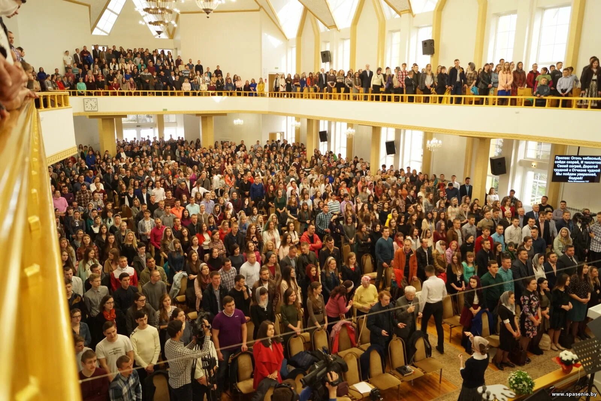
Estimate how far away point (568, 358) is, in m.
6.156
